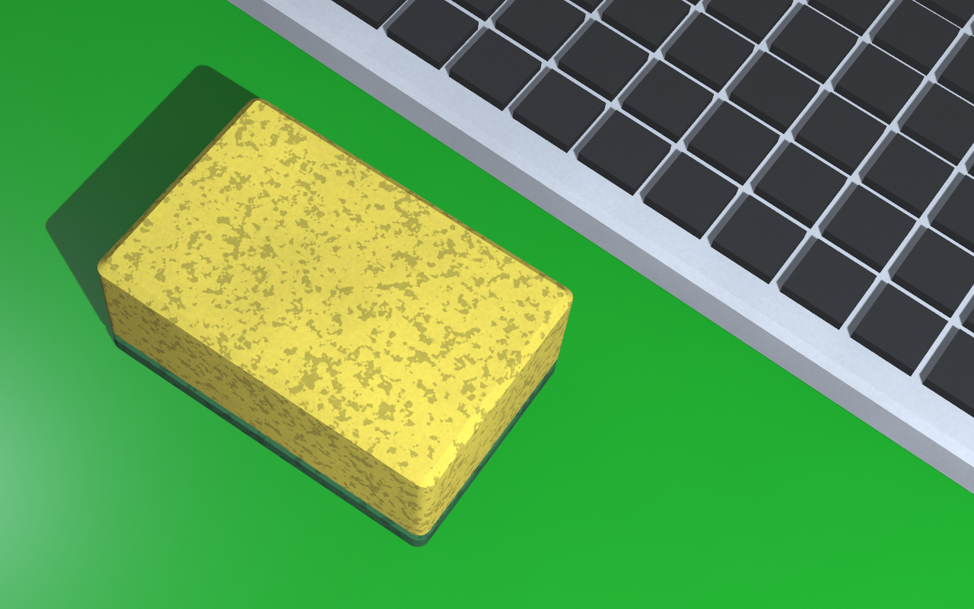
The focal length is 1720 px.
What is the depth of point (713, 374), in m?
0.40
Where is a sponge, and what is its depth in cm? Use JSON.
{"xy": [335, 317], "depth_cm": 35.6}
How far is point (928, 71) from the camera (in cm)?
42.6
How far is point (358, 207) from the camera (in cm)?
36.9
